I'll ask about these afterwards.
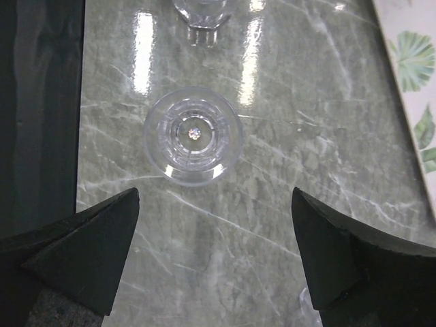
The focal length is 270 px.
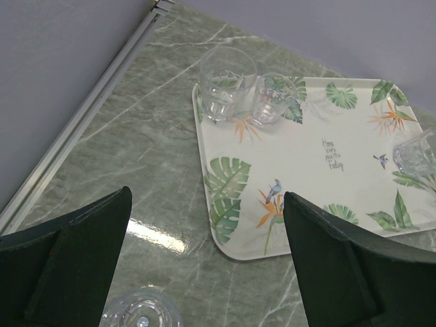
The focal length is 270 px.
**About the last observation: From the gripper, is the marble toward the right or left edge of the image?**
left

